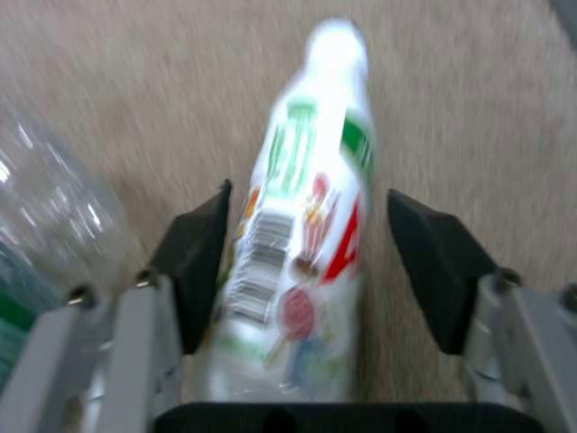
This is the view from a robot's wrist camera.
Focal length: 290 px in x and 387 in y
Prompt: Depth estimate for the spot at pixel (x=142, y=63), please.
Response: About 16.7 cm

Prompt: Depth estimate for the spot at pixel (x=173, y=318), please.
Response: About 7.6 cm

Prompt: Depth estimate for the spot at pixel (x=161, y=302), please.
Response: About 7.2 cm

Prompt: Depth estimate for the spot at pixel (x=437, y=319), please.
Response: About 9.0 cm

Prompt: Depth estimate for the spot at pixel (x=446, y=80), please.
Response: About 18.5 cm

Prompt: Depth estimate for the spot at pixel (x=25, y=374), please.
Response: About 5.9 cm

